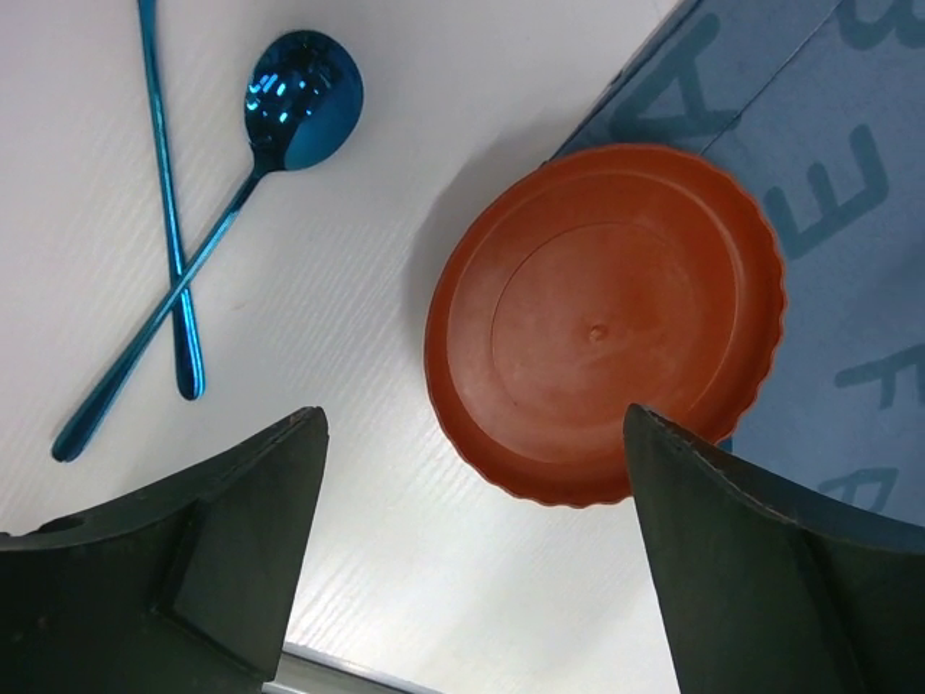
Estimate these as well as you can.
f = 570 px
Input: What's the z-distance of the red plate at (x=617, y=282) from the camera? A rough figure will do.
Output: ~264 mm
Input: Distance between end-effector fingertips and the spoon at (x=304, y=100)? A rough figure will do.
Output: ~131 mm
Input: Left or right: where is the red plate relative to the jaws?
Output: right
